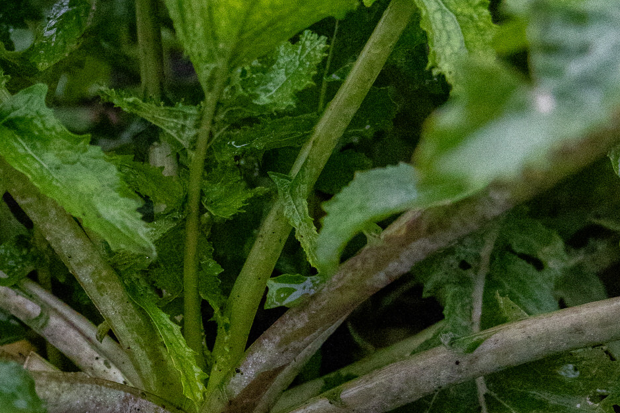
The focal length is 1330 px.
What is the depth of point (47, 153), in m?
0.258
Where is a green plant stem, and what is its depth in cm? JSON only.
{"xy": [391, 266], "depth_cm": 26.7}
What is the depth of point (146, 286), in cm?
29.7
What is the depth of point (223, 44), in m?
0.259
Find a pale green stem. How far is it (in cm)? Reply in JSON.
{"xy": [308, 177], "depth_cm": 28.4}
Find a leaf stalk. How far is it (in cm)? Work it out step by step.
Position in the image: (194, 226)
Opposite edges: (200, 367), (218, 78)
Size in the image = √((218 − 200)² + (367 − 78)²) = 290 px
Actual size ≈ 6.3 cm
Depth = focal length × actual size / size in the image = 1330 × 6.3 / 290 = 28.9 cm
